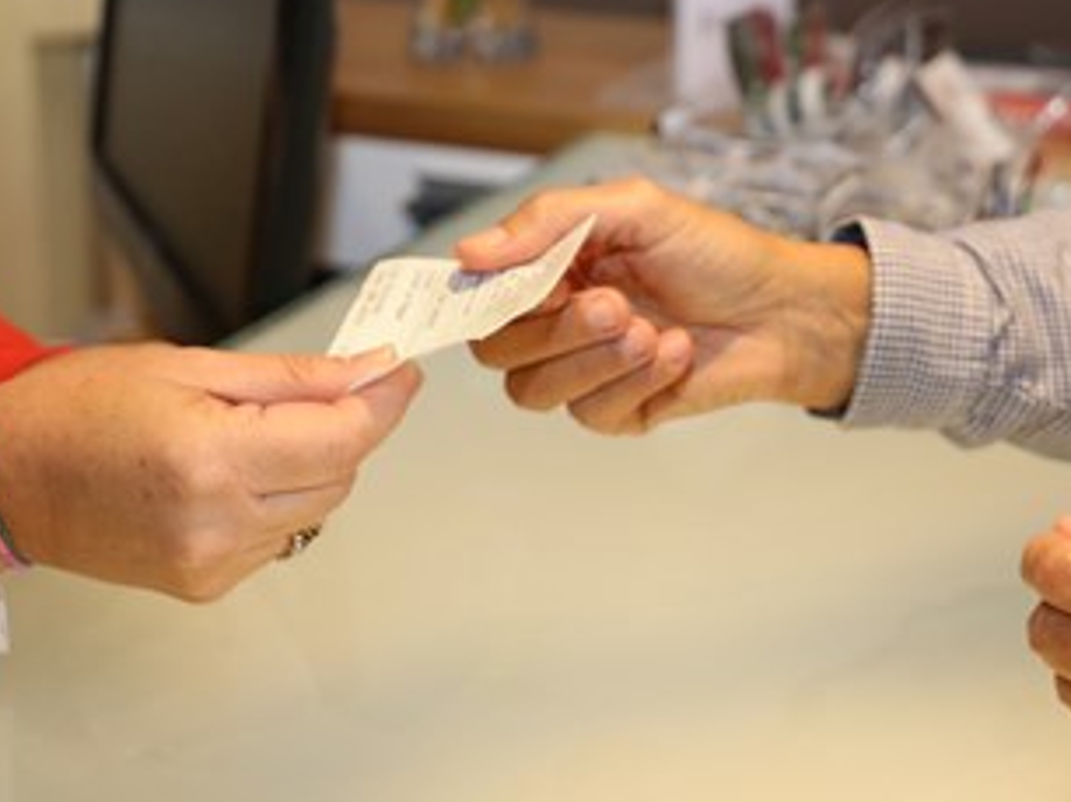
Need depth of the ticket at pixel [446, 299] from the camera.
(A) 0.78 metres
(B) 2.10 metres
(C) 3.44 metres
(D) 1.28 metres
Answer: (D)
